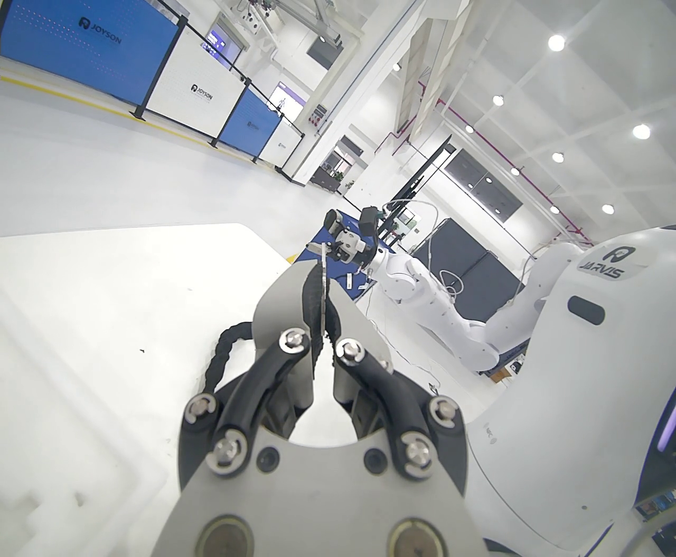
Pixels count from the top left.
Need the closer of pixel column 397, row 279 and pixel column 535, row 403 to the camera.
pixel column 535, row 403
Which one is deeper in the image, pixel column 165, row 50 or the lock located at column 222, row 352?
pixel column 165, row 50
For this image, determine the depth of pixel column 110, row 383. Report lengths in inches.
11.0
What's the as-the-crow-flies distance from the lock located at column 222, row 352 to pixel column 417, row 289? Report lengths in inches.
16.5
Pixel column 71, row 112: less than 30 inches from camera? Answer yes or no.
no
